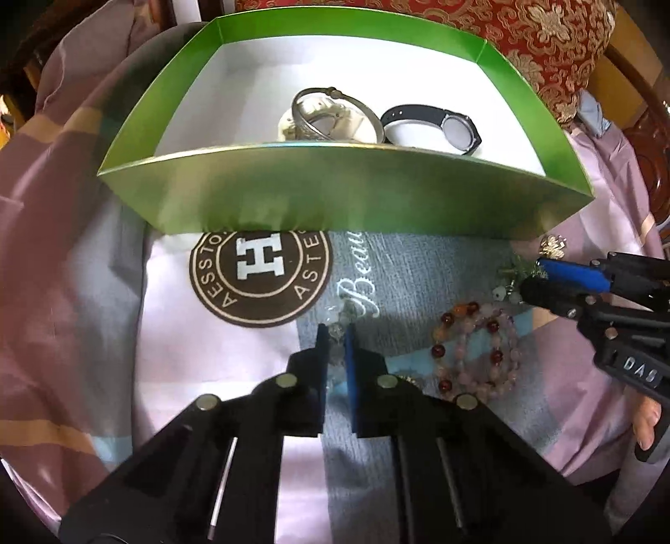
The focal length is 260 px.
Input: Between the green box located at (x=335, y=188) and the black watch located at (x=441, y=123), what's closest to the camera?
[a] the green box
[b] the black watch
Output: [a] the green box
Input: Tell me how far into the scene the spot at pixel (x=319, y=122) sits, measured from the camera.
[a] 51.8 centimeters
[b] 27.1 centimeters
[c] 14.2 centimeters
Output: [c] 14.2 centimeters
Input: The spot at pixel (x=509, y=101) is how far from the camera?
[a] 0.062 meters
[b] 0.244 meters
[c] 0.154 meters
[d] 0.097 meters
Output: [c] 0.154 meters
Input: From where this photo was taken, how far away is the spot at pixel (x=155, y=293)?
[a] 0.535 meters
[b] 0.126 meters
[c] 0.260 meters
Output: [b] 0.126 meters
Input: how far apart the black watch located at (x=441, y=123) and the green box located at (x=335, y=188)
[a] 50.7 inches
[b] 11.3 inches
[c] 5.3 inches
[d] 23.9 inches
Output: [c] 5.3 inches
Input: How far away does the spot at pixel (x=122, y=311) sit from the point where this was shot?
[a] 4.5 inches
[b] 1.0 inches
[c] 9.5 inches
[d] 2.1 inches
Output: [a] 4.5 inches
